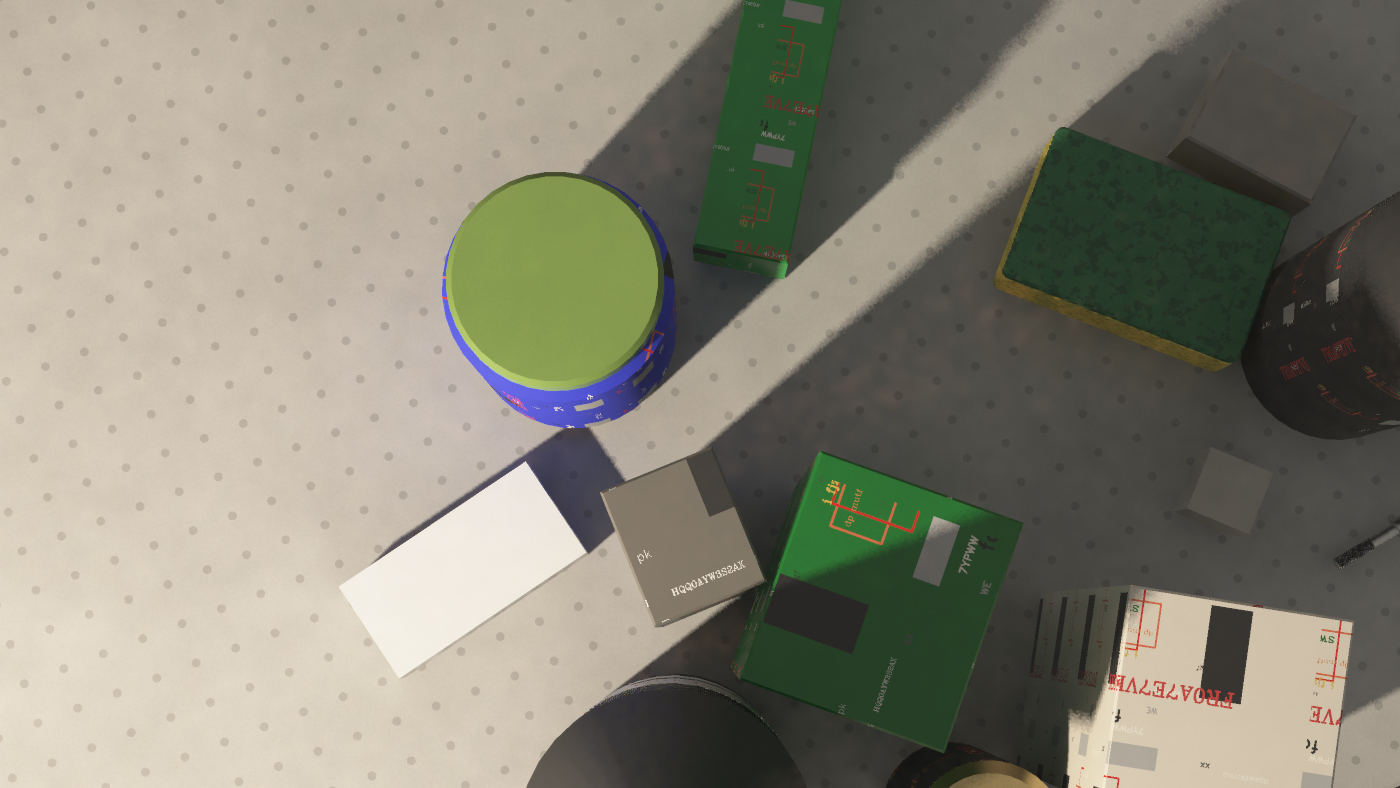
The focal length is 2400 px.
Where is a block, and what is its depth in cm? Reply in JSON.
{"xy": [463, 570], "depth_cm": 91.9}
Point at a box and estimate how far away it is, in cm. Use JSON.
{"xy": [683, 537], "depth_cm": 74.4}
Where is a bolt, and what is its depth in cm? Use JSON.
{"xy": [1369, 544], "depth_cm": 93.7}
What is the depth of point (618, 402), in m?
0.89
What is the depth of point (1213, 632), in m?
0.74
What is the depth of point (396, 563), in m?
0.92
